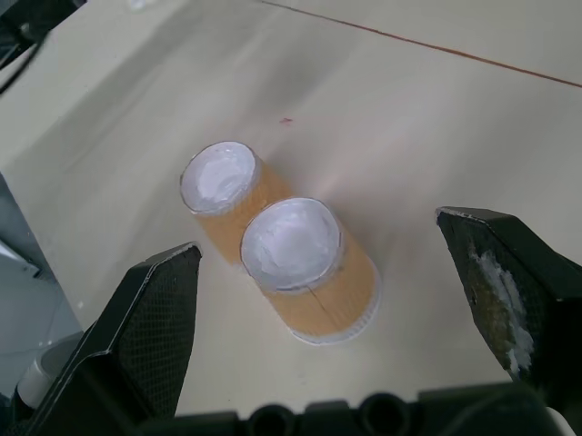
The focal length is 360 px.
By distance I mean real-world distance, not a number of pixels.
Give an estimate of the distance between pixel (187, 188) and pixel (301, 235). Round it. Tell me briefly.
It's about 8 cm.

Report the depth difference of pixel (120, 209) with respect to pixel (301, 235). Round it. Tell me briefly.
Approximately 15 cm.

When you look at this photo, can you tell me which of the two, pixel (356, 320) or pixel (215, 58), is positioned farther away from the camera that took it? Tell me briefly.
Pixel (215, 58), it's more distant.

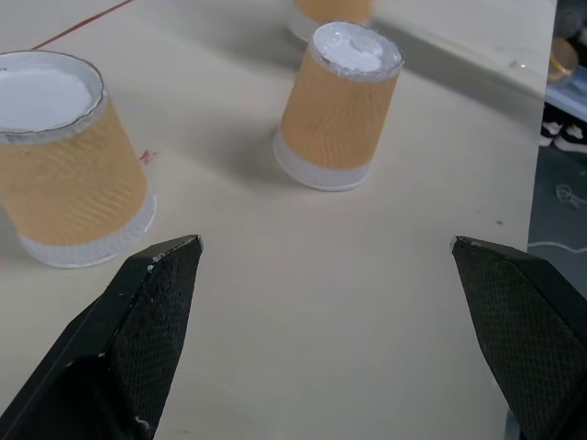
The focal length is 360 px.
Give an estimate of the distance between pixel (140, 267) and pixel (139, 423). Round it. Tell me briefly.
It's about 3 cm.

Report the depth difference of pixel (348, 52) with respect to pixel (139, 423). Round it. Tell me briefly.
Approximately 14 cm.

When you look at this photo, can you tell me which of the two, pixel (213, 144) or pixel (140, 267), is positioned farther away from the camera that took it? Tell me briefly.
Pixel (213, 144), it's more distant.

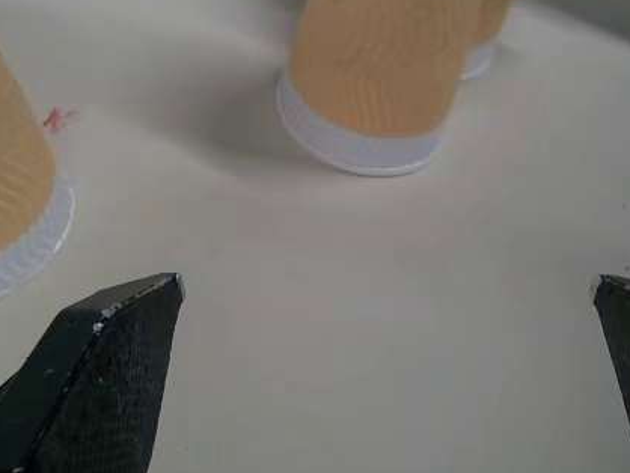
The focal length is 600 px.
Give an estimate of the distance between pixel (17, 148) and pixel (174, 169). Round it. Tell me briefly.
It's about 7 cm.

Report the depth difference of pixel (483, 246) with respect to pixel (17, 148). Round it. Tell me briefly.
Approximately 6 cm.

When you look at this photo, can you tell me which of the two, pixel (174, 169) or pixel (29, 308), is positioned farther away from the camera that took it? Tell me briefly.
Pixel (174, 169), it's more distant.

